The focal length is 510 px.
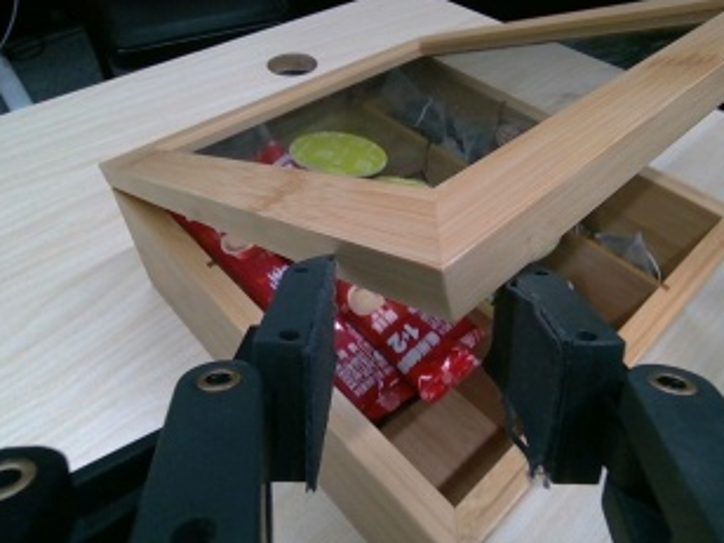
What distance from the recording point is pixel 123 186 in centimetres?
24.9

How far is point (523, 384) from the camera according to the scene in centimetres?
8.4

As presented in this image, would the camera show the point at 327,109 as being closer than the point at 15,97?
Yes

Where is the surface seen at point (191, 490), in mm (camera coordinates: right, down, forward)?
(-17, 22, 51)

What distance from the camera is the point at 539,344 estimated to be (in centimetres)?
7.8

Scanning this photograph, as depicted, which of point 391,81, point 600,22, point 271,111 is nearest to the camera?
point 600,22

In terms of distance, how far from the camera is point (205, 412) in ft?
0.208

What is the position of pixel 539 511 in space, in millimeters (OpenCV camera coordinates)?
(79, 107, 225)

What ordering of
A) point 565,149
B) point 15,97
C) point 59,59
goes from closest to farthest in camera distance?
point 565,149 < point 15,97 < point 59,59

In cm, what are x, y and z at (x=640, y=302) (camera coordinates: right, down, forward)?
(12.6, 1.4, 22.6)

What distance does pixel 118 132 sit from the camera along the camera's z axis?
1.382 ft

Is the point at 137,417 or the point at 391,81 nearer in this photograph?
the point at 137,417

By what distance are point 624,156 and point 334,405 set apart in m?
0.115

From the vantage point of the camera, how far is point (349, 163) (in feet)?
0.882

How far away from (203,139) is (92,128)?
0.209m

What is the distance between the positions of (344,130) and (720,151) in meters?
0.328

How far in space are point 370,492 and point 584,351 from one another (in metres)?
0.125

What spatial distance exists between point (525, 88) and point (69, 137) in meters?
0.358

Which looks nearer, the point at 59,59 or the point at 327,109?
the point at 327,109

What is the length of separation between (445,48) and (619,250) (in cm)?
17.0

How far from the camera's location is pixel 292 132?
29.2 centimetres

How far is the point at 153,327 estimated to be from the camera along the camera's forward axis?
0.290m

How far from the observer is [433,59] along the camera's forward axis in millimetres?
337
